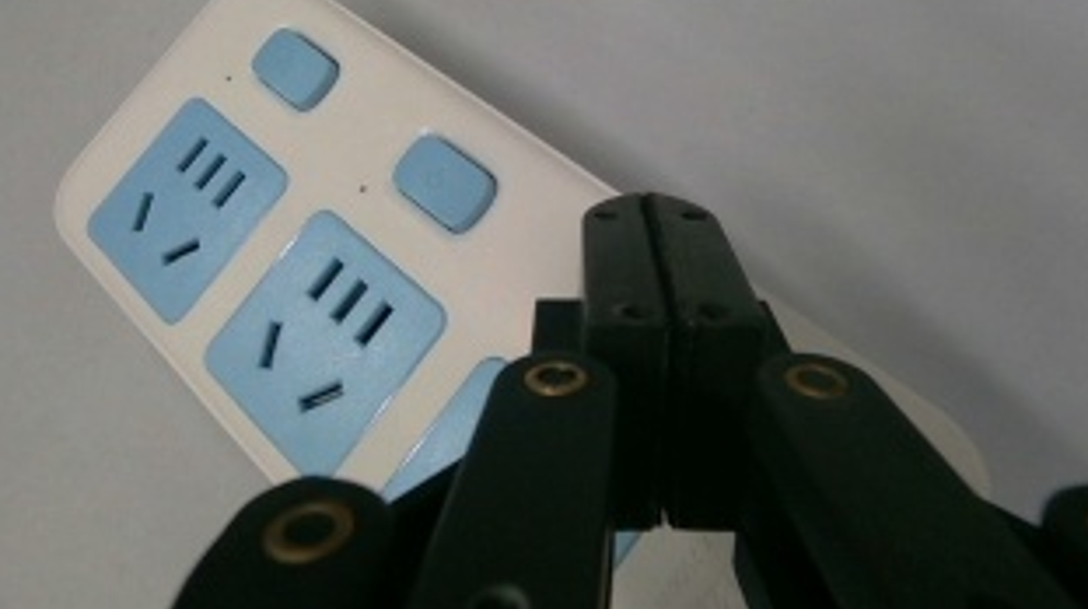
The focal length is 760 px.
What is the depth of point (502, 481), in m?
0.06
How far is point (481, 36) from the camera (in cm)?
17.0
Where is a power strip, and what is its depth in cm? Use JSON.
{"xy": [323, 218], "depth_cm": 13.1}
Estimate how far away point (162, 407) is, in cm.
16.4
